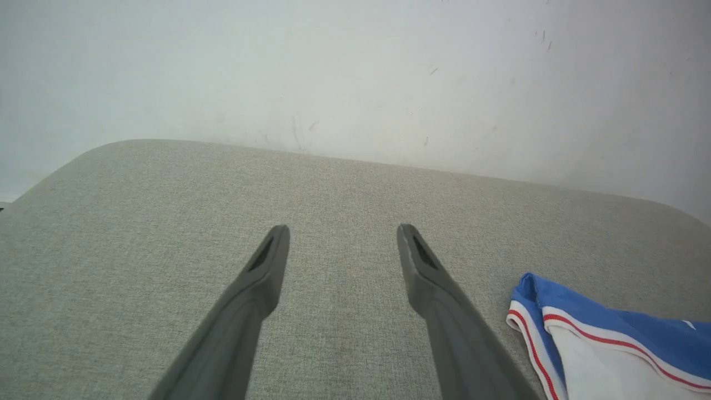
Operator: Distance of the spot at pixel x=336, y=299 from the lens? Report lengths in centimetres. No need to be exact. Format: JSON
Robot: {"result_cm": 22}
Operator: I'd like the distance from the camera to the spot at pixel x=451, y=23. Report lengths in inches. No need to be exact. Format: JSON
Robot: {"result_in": 17}
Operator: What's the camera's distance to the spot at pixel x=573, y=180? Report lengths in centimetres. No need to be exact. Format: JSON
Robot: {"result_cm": 60}
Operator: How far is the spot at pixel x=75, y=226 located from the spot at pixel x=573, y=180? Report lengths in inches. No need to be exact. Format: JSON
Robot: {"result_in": 33}
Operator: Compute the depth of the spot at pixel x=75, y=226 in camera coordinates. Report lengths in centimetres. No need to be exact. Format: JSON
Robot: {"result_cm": 26}
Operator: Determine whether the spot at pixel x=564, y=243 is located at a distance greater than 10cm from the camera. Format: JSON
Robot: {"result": true}
